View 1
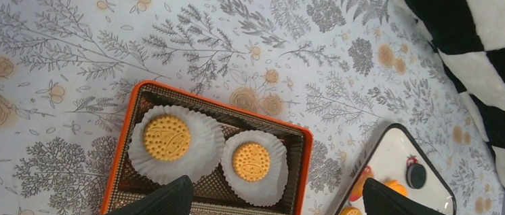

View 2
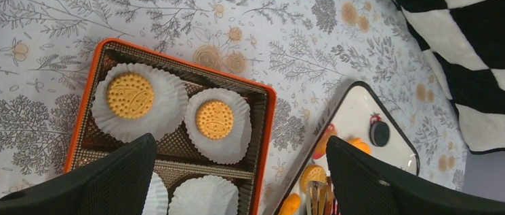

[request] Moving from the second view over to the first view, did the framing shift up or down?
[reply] up
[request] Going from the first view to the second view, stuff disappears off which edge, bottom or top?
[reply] top
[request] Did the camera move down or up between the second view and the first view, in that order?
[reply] up
